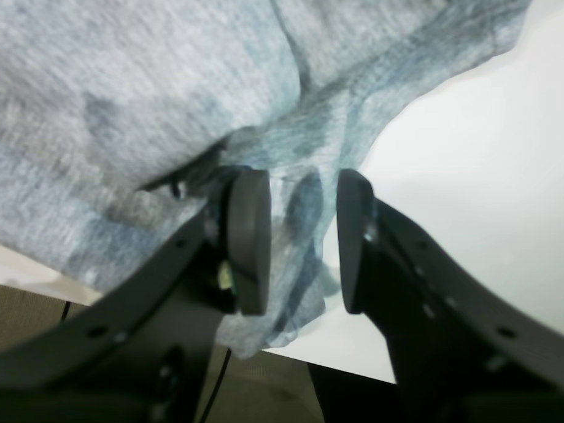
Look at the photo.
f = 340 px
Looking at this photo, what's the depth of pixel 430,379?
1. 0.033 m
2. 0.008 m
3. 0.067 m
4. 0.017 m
3
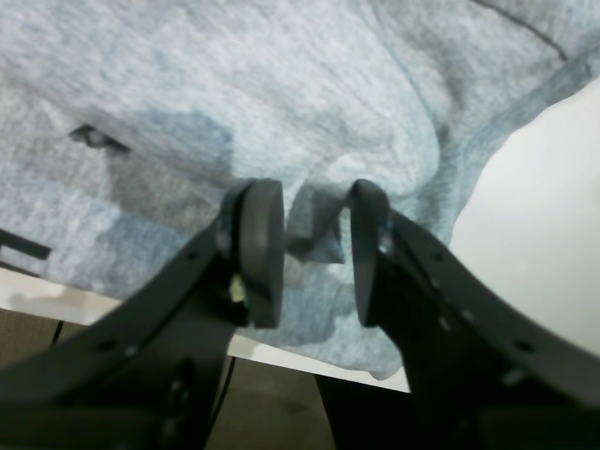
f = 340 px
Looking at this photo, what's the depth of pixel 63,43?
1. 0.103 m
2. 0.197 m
1
